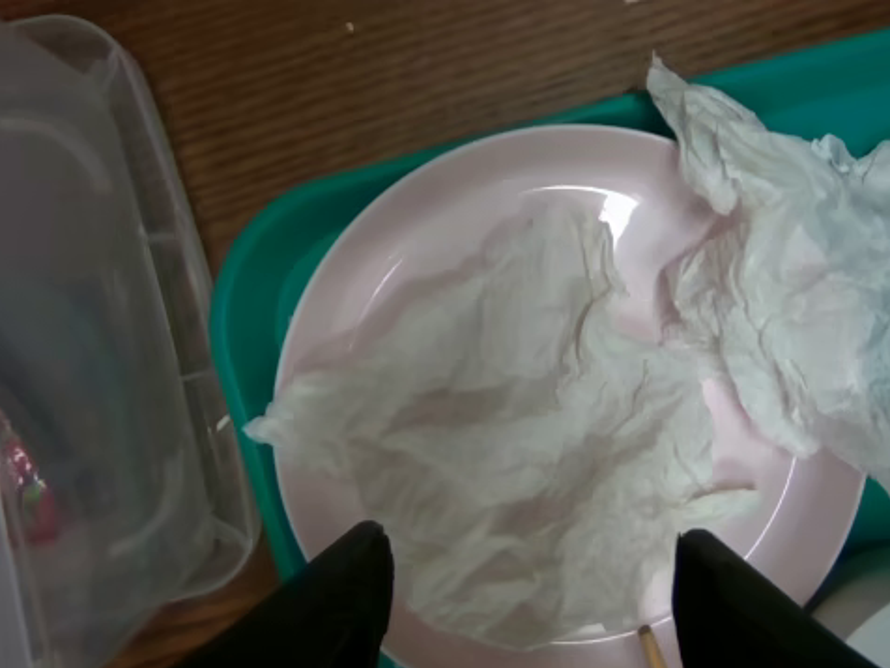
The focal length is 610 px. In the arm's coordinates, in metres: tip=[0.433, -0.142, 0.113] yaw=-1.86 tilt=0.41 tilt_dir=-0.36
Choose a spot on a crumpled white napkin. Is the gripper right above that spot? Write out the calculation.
Crumpled white napkin: at (552, 440)
Where the gripper would land: (521, 422)
Error right in the picture: about 0.010 m
Error up in the picture: about -0.006 m
Picture right, in the arm's axes = (cos(yaw), sin(yaw)) = (cos(-1.86), sin(-1.86)) = (-0.285, -0.958)
Picture up, in the arm's axes = (-sin(yaw), cos(yaw)) = (0.958, -0.285)
Move = error right * picture right + error up * picture up = 0.010 * (-0.285, -0.958) + (-0.006) * (0.958, -0.285) = (-0.009, -0.008) m
Target = tip + move = (0.433, -0.142) + (-0.009, -0.008) = (0.424, -0.150) m
Distance to move = sqrt((-0.009)^2 + (-0.008)^2) = 0.012 m
Lined up (within 0.02 m)? 0.012 < 0.02, so yes
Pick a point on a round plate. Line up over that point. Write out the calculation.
Round plate: at (404, 246)
Where the gripper would land: (521, 422)
Error right in the picture: about -0.037 m
Error up in the picture: about 0.057 m
Picture right, in the arm's axes = (cos(yaw), sin(yaw)) = (cos(-1.86), sin(-1.86)) = (-0.285, -0.958)
Picture up, in the arm's axes = (-sin(yaw), cos(yaw)) = (0.958, -0.285)
Move = error right * picture right + error up * picture up = -0.037 * (-0.285, -0.958) + 0.057 * (0.958, -0.285) = (0.065, 0.019) m
Target = tip + move = (0.433, -0.142) + (0.065, 0.019) = (0.498, -0.123) m
Distance to move = sqrt(0.065^2 + 0.019^2) = 0.068 m
Lined up before the move (within 0.02 m)? 0.068 >= 0.02, so no
